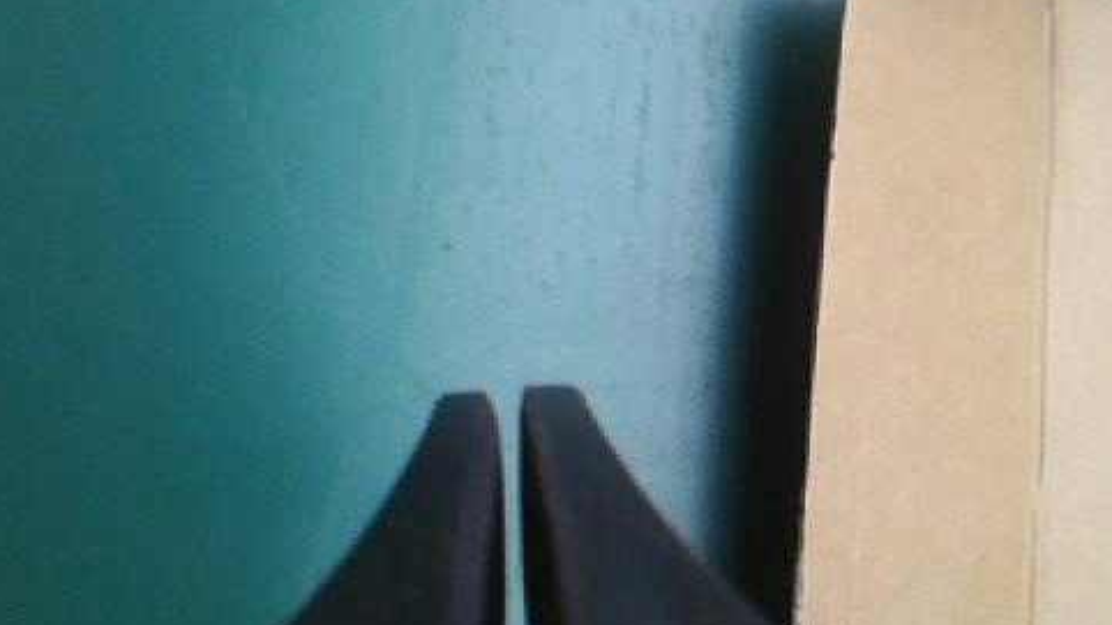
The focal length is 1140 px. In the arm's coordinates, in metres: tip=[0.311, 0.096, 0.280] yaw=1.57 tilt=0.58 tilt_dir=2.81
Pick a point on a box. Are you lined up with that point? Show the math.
Box: at (1020, 577)
Going straight down, the gripper lands at: (351, 419)
Offset right in the image ≈ 0.204 m
Offset up in the image ≈ -0.055 m
Image right, in the arm's axes = (cos(yaw), sin(yaw)) = (cos(1.57), sin(1.57)) = (0.001, 1.000)
Image up, in the arm's axes = (-sin(yaw), cos(yaw)) = (-1.000, 0.001)
Move = offset right × image right + offset up × image up = 0.204 × (0.001, 1.000) + (-0.055) × (-1.000, 0.001) = (0.055, 0.204) m
Target = tip + move = (0.311, 0.096) + (0.055, 0.204) = (0.366, 0.300) m
Distance to move = √(0.055² + 0.204²) = 0.211 m
Lined up (within 0.02 m)? 0.211 ≥ 0.02, so no
